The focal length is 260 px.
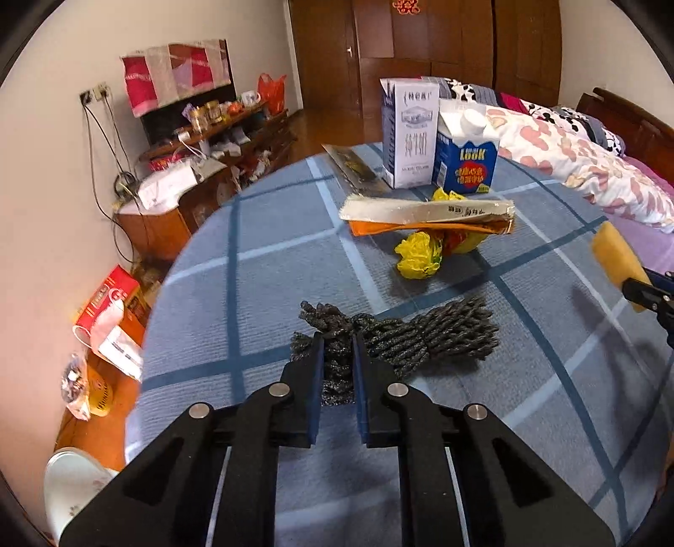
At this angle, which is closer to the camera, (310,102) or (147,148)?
(147,148)

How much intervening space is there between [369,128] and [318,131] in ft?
1.875

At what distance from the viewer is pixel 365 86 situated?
8.547 ft

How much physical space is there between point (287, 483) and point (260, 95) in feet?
6.532

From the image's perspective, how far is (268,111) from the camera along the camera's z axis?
4.953ft

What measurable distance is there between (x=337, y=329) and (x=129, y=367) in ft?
3.261

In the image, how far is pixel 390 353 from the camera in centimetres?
13.5

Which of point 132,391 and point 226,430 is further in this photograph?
point 132,391

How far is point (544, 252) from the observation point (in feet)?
0.668

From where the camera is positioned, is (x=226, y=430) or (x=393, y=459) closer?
(x=226, y=430)

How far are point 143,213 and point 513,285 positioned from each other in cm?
122.1

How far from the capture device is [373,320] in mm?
146

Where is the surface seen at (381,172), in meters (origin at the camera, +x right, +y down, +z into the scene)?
(0.057, -0.138, 0.320)

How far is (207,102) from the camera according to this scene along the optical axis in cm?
120.4

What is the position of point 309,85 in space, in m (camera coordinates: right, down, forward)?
(-0.420, -2.822, 3.043)

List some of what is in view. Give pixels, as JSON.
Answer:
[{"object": "bin", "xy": [68, 484]}]

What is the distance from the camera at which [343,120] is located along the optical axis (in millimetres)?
2850

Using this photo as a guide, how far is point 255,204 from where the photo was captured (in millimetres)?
284
